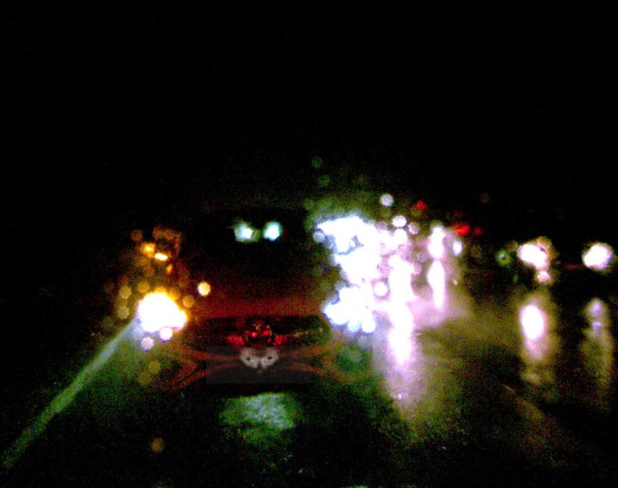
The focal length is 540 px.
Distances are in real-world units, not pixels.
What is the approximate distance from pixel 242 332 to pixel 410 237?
17.6 m

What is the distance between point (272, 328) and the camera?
3.82 m

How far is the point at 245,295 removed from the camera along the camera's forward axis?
4.29 metres

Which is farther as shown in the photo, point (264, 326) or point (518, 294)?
point (518, 294)

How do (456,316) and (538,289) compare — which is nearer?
(456,316)

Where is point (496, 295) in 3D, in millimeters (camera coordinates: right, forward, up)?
(3720, 10877, -1025)

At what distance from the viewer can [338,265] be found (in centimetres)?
463

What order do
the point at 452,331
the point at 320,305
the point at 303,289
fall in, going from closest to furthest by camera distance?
1. the point at 320,305
2. the point at 303,289
3. the point at 452,331

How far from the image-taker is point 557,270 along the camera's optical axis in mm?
10864

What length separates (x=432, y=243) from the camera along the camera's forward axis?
816 inches

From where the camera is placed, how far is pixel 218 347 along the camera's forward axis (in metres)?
3.76

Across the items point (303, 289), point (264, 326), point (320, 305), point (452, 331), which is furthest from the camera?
point (452, 331)

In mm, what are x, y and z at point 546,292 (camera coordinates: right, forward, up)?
(4872, 11274, -996)

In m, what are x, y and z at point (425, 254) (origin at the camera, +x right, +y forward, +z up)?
(4.43, 20.72, -0.39)

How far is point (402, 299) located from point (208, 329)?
4.95 meters

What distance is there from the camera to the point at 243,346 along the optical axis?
149 inches

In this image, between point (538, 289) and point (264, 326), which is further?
point (538, 289)

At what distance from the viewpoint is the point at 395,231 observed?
21415 millimetres

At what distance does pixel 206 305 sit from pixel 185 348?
433 mm

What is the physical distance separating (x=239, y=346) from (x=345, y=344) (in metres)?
0.84

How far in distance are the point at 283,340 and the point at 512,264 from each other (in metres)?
9.15

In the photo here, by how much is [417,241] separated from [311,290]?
55.3ft

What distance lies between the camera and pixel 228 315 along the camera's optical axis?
3934mm
